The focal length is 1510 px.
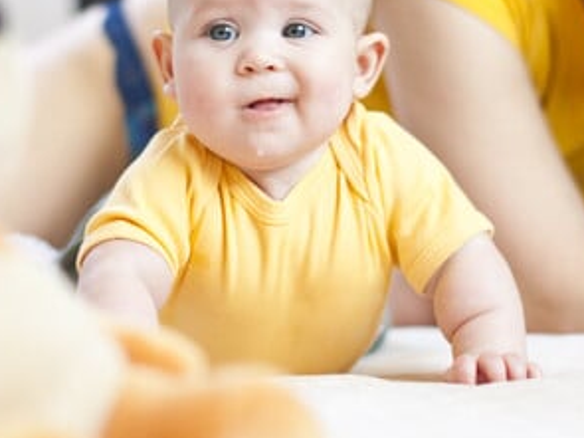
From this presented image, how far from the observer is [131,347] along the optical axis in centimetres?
72

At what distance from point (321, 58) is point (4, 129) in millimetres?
451

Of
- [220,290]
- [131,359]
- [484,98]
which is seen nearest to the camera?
[131,359]

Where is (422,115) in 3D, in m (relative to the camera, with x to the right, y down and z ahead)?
(0.13, -0.10, 1.45)

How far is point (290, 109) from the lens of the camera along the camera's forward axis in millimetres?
1045

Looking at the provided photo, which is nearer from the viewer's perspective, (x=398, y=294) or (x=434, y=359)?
(x=434, y=359)

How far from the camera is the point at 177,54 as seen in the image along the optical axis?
106cm

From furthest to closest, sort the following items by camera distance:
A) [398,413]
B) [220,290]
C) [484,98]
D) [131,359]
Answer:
[484,98] → [220,290] → [398,413] → [131,359]

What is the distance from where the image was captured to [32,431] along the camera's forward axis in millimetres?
577

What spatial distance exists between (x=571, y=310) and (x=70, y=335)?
34.7 inches

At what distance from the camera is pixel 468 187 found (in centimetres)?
143

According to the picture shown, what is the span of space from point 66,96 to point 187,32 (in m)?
0.68

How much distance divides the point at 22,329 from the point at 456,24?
90 cm

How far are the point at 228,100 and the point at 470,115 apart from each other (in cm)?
44

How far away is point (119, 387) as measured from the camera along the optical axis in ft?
2.20

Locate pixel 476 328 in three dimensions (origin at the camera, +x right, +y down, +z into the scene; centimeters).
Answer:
(13, 8, 110)

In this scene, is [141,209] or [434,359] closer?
[141,209]

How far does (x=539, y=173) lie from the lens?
1.42 metres

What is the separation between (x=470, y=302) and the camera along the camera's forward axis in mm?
1105

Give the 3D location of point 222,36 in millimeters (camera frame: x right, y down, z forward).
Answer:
(-48, -126, 1043)

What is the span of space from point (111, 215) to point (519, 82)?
1.77 ft

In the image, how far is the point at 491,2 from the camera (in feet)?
4.84

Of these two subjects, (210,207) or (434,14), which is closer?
(210,207)
